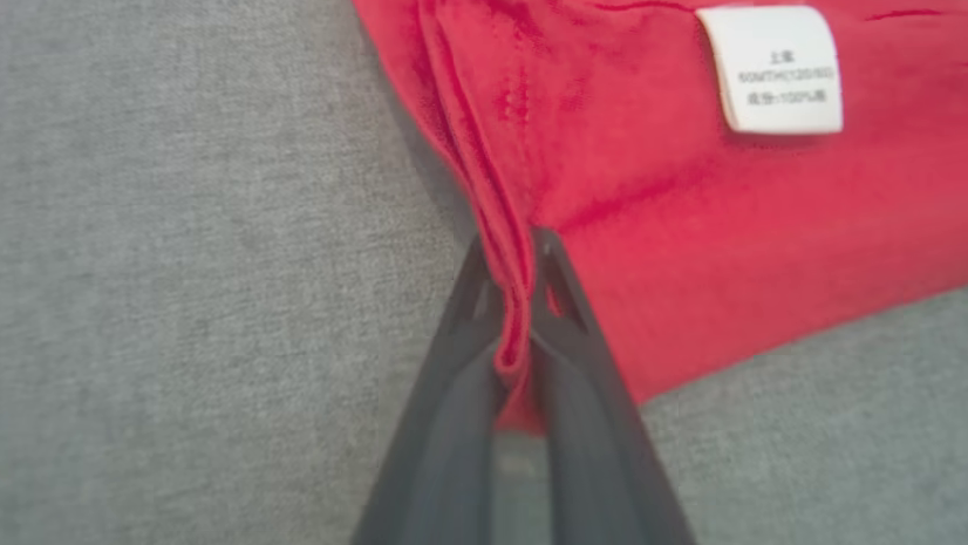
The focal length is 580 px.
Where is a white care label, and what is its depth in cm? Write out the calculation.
Pixel: (770, 40)
Endpoints: (718, 72), (838, 66)
Size in the image = √((838 − 718)² + (72 − 66)²) = 120 px
Physical size ≈ 2.5 cm
Distance = focal length × physical size / size in the image = 580 × 2.5 / 120 = 12.1 cm
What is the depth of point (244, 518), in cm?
9.5
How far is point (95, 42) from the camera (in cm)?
12.5
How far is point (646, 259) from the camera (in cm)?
11.1
